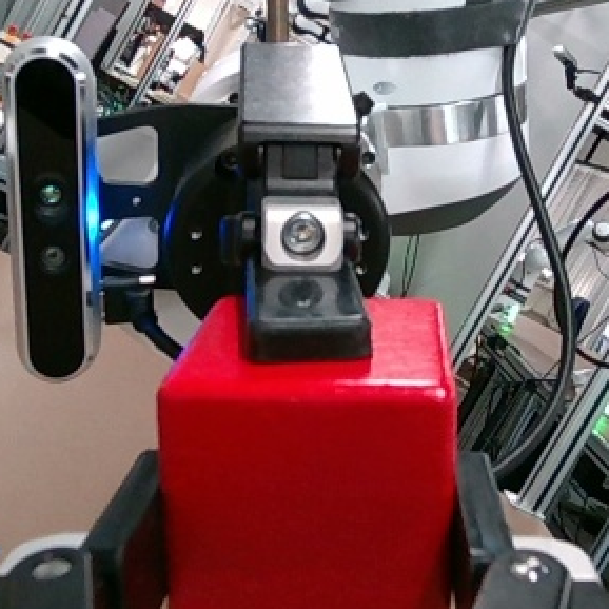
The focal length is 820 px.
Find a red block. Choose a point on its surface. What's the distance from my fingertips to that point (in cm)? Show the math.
Where the fingertips would meet: pixel (311, 494), depth ≈ 16.4 cm
Red block: pixel (306, 473), depth ≈ 13.6 cm
Forward = object depth − fingertip depth = 13.6 − 16.4 = -2.8 cm
Right of the fingertips ≈ 0.1 cm
Down from the fingertips ≈ -1.5 cm
Straight-line distance = √(forward² + right² + down²) = √((-2.8)² + 0.1² + (-1.5)²) = 3.2 cm
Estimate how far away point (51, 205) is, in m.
0.21
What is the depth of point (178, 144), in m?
0.29
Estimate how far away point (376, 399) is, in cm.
13.4
